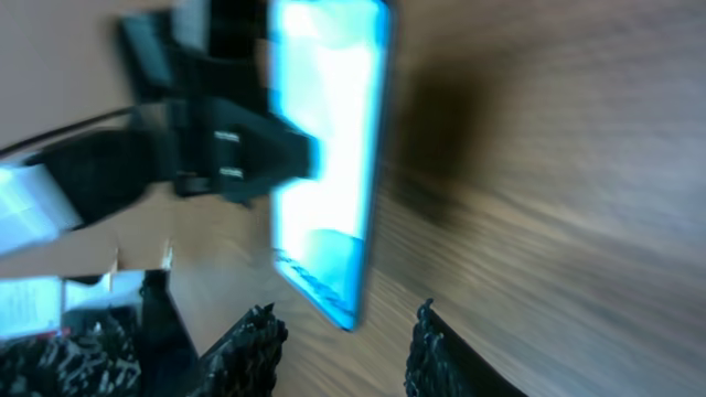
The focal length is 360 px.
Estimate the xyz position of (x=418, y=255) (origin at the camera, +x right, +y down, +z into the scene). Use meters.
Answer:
(0.046, 0.039, 0.238)

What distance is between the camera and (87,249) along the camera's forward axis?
29.44 inches

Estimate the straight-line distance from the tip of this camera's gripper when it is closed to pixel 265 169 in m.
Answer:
0.11

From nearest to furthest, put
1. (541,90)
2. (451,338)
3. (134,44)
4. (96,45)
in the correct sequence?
(451,338) → (541,90) → (134,44) → (96,45)

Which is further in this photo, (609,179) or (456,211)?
(456,211)

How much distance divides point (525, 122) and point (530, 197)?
0.126ft

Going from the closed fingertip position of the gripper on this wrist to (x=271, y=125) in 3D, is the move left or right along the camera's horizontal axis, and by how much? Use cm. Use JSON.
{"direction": "left", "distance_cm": 3.7}

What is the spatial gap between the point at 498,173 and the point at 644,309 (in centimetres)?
8.6

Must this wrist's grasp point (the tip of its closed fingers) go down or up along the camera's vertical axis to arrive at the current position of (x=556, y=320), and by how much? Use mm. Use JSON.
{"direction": "down", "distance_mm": 25}

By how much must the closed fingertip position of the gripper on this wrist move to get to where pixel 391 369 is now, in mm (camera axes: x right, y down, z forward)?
(30, 91, 164)

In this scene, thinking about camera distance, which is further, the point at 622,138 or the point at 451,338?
the point at 622,138

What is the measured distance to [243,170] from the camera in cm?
19.3

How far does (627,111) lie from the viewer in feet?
0.49

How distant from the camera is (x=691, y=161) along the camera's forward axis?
13.4 cm

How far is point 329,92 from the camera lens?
0.15 metres

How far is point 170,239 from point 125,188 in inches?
25.36

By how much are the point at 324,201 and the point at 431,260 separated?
0.09 meters

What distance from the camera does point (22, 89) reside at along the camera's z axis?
23.30 inches

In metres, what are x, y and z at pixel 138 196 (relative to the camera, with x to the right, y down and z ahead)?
(-0.152, 0.000, 0.257)

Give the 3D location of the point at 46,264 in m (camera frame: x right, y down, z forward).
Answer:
(-0.612, 0.136, 0.715)

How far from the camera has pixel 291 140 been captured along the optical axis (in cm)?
16.7

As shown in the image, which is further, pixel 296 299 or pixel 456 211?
pixel 296 299

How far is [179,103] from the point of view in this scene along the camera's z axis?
19.8 centimetres

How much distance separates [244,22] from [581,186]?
20.0 cm

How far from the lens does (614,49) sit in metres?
0.15

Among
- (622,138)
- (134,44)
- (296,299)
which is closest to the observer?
(622,138)

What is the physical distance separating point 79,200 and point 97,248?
0.64 metres
